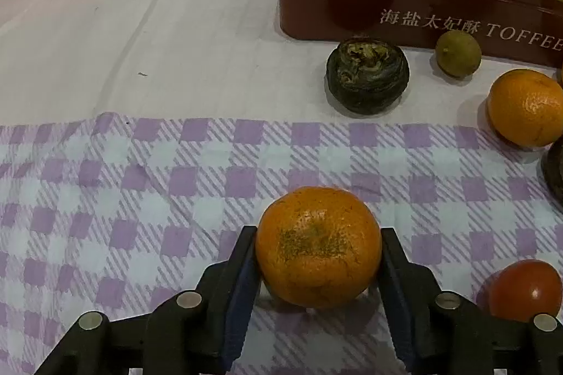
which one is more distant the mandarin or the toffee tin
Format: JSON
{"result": "toffee tin"}

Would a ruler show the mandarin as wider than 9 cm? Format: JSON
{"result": false}

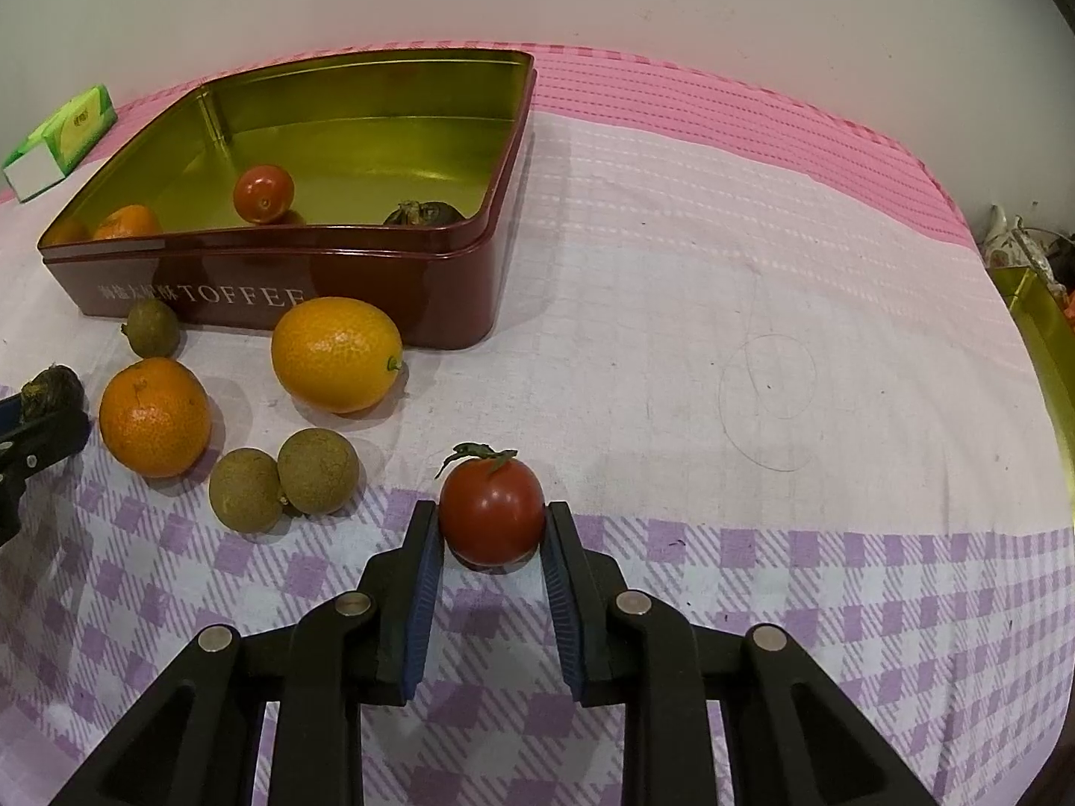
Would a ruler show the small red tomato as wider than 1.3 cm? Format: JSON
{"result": true}

